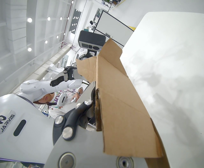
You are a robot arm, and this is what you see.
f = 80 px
Query: How far into the scene is the panel located at x=121, y=114, counting from the camera?
Result: Measured from the camera, the panel located at x=121, y=114 is 6.3 centimetres away.
Query: Please identify which of point x=44, y=61 and point x=44, y=131 is nearest the camera.
Result: Measured from the camera, the closer of point x=44, y=61 and point x=44, y=131 is point x=44, y=131.
Query: Is point x=147, y=23 further away from the camera than point x=20, y=69? Yes or no?
Result: No
Query: Where along the depth axis is point x=78, y=75, counting from the camera?
Result: Along the camera's viewing axis, point x=78, y=75 is 23.8 centimetres out.
Query: please estimate depth for point x=156, y=137
Result: The z-distance from the camera to point x=156, y=137 is 6.6 centimetres.
Query: What's the distance to point x=138, y=35 from the camera position?
Result: The depth at point x=138, y=35 is 42.4 centimetres.
